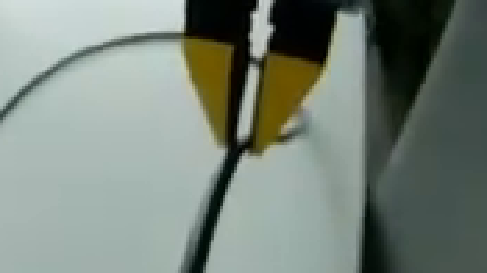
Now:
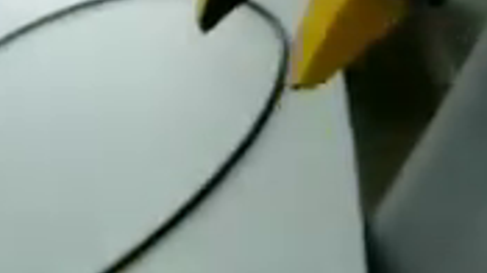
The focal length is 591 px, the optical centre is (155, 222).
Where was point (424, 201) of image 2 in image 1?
[413, 186]
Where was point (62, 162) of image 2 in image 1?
[124, 148]
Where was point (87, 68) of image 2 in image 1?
[150, 63]
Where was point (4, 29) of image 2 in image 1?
[79, 25]
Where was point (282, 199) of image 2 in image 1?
[303, 181]
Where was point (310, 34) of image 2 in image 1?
moved
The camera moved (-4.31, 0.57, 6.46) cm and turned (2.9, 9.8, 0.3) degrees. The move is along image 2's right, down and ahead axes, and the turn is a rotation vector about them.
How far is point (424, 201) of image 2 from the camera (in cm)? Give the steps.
Same point in image 1: (413, 186)
Lens distortion: too large to triangulate
Depth by eye ~ 27.7 cm
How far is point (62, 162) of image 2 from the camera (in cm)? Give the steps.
Same point in image 1: (124, 148)
Lens distortion: small
Corrected for the turn = (124, 148) rotated by (-2.9, -9.8, -0.3) degrees = (21, 177)
Parallax in x = 21 - 62 = -41 px
Pixels from centre = 21 - 155 = -134 px
Depth = (focal length * move right - pixels from centre * move ahead) / parallax = (591 * (-4.31) - (-134) * 6.46) / (-41) = (-2547.21 - (-865.64)) / (-41) = -1681.57 / (-41) = 41.0 cm
